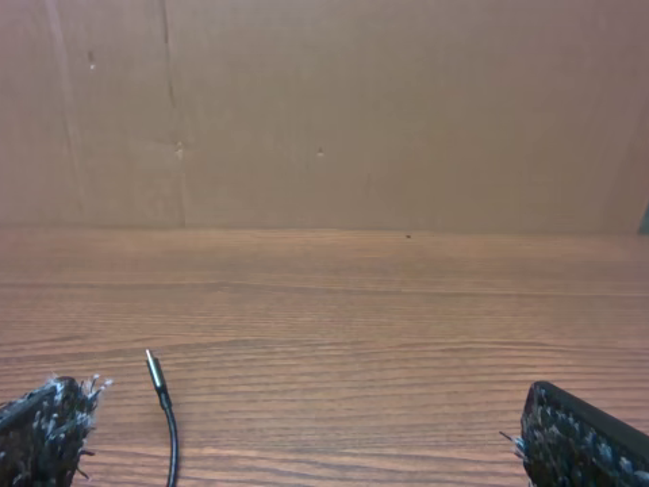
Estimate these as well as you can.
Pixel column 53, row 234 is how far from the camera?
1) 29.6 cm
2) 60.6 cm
2) 60.6 cm
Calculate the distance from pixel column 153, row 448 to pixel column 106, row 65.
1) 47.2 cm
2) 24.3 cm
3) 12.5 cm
1) 47.2 cm
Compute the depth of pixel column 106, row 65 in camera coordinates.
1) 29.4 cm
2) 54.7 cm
2) 54.7 cm
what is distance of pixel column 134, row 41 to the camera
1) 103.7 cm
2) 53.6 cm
2) 53.6 cm
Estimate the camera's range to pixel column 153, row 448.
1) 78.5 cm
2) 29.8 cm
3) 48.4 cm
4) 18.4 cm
2) 29.8 cm
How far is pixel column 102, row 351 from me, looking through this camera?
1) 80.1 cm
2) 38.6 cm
2) 38.6 cm
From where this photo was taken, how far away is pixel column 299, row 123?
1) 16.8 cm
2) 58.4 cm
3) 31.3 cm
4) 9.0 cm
2) 58.4 cm
